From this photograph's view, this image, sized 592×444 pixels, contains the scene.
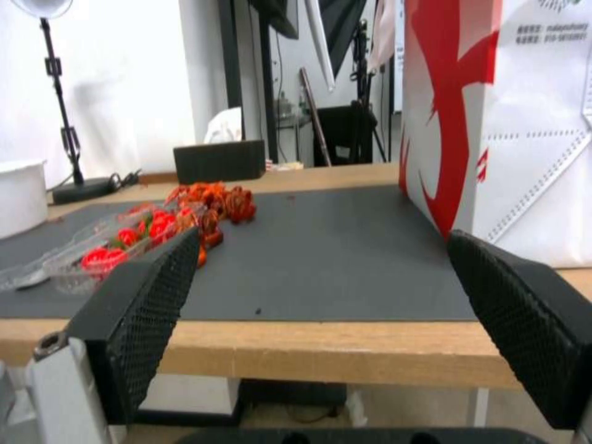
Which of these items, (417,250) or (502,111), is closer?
(502,111)

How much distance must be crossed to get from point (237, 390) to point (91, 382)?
1249 mm

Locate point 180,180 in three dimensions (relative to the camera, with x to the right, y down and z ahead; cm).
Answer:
(-31.2, -8.5, 80.7)

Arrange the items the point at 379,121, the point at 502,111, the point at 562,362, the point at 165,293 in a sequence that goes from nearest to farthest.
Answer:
the point at 562,362 → the point at 165,293 → the point at 502,111 → the point at 379,121

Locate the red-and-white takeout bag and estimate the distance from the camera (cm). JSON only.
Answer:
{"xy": [512, 111], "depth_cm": 25.6}

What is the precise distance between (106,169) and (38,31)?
347mm

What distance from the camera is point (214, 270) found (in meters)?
0.35

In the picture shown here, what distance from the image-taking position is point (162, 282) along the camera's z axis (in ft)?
0.29

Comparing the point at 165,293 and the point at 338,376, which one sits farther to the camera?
the point at 338,376

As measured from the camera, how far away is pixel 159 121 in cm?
87.4

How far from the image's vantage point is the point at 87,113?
933mm

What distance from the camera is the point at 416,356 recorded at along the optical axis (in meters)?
0.21

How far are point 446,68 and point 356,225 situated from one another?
0.605 ft

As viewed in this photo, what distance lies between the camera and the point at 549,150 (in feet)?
0.85

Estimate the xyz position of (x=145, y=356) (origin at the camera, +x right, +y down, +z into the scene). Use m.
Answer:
(-0.040, 0.027, 0.080)

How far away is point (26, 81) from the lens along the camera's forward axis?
3.089ft

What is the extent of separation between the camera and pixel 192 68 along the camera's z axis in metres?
0.88

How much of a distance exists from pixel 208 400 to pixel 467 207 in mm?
1141
